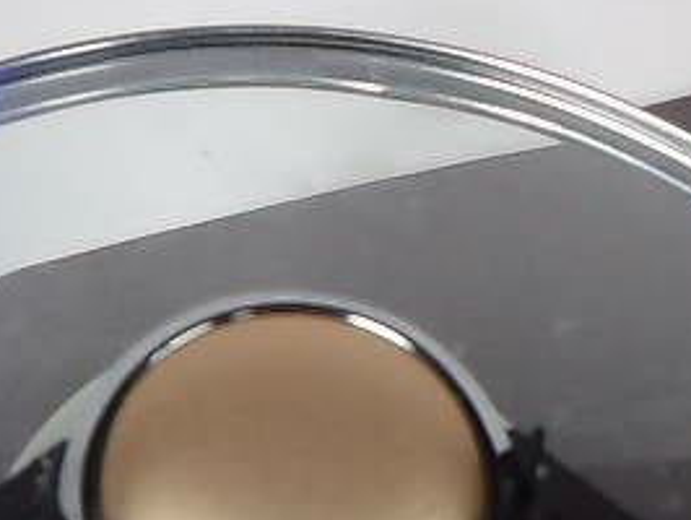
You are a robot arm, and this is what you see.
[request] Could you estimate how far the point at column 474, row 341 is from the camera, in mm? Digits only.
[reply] 689
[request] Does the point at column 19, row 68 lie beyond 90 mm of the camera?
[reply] yes
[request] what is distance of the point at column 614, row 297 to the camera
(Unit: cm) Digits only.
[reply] 68.6
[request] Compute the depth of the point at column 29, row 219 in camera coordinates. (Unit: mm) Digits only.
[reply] 884
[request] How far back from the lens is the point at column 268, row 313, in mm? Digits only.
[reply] 122
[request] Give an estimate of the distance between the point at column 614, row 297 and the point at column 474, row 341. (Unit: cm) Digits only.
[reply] 8.4
